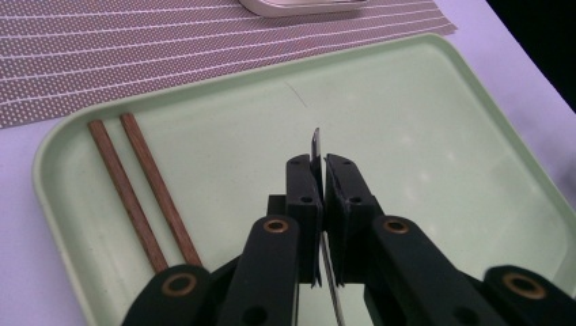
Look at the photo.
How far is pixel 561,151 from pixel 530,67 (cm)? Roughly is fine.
14
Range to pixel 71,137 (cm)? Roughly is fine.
14
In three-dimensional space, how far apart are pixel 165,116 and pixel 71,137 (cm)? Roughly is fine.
5
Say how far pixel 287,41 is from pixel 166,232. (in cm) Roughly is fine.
17
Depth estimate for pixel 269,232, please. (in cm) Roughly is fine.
7
